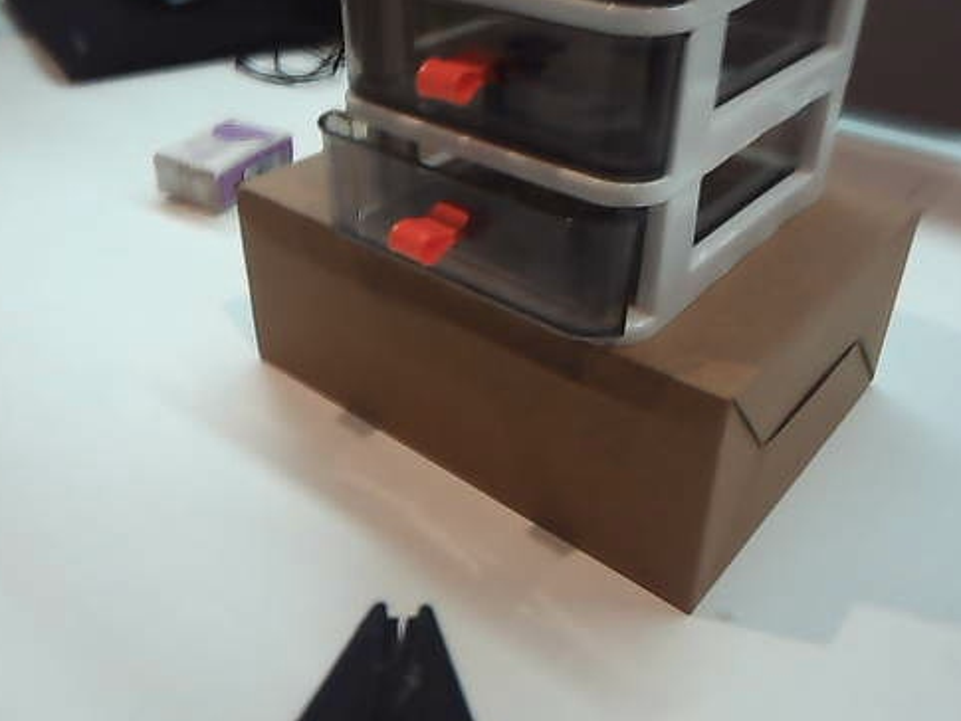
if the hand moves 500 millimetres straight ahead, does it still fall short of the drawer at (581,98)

no

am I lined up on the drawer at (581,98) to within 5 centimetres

yes

